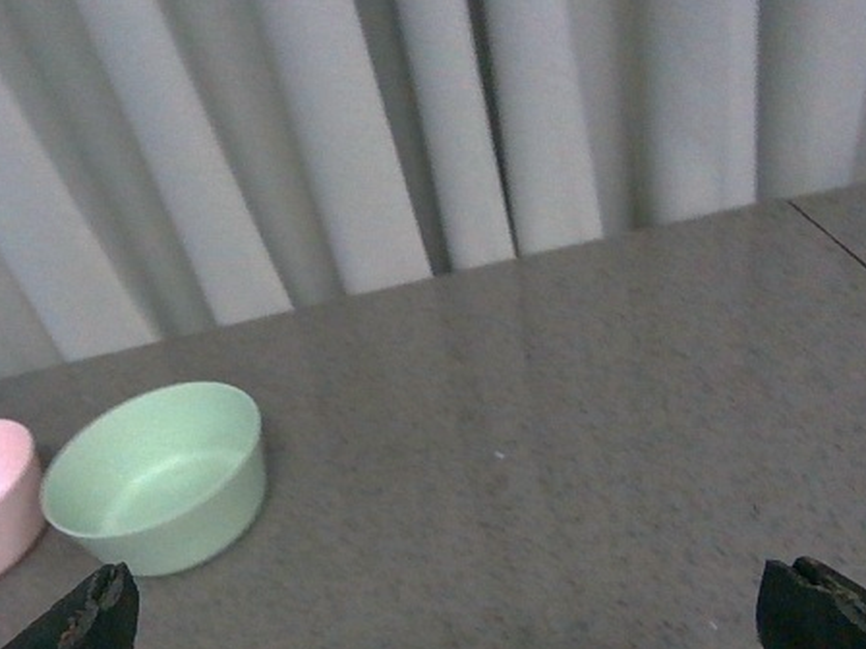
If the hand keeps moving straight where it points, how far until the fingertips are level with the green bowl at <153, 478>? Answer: 0.307 m
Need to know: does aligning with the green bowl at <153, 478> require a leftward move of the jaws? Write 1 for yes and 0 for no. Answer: 1
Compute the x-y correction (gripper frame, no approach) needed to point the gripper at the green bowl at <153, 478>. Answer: 0.136 m to the left, 0.202 m down
